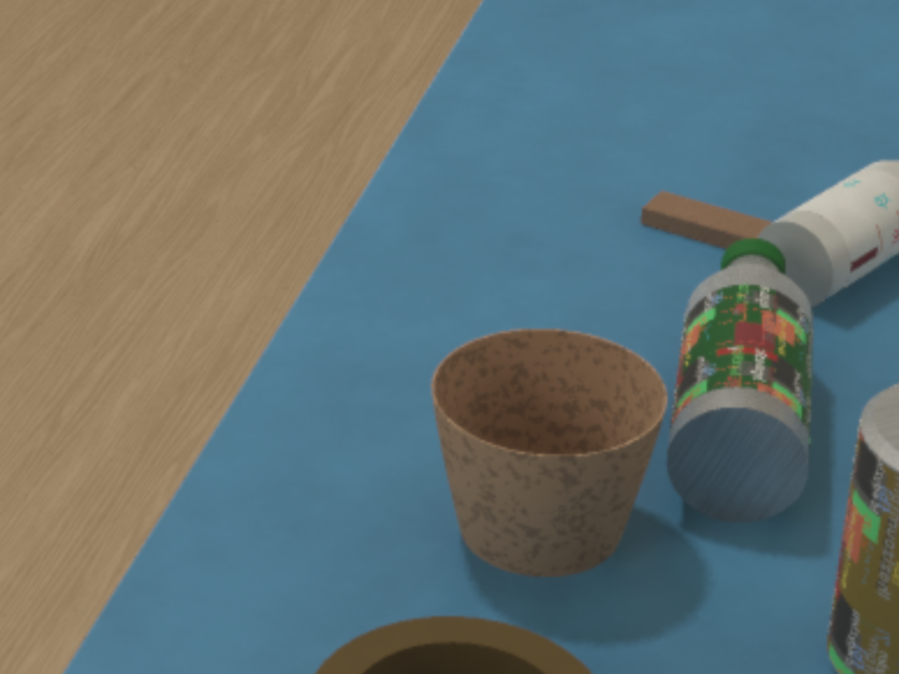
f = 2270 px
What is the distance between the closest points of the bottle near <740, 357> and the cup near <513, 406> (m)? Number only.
0.012
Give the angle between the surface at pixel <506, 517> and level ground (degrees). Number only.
78
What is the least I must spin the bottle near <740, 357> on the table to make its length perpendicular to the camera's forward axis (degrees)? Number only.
81
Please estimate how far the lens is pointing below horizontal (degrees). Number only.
32
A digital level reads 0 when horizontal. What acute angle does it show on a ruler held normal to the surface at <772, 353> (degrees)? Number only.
69
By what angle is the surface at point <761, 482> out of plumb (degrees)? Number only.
0
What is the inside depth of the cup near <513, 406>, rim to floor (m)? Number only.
0.066
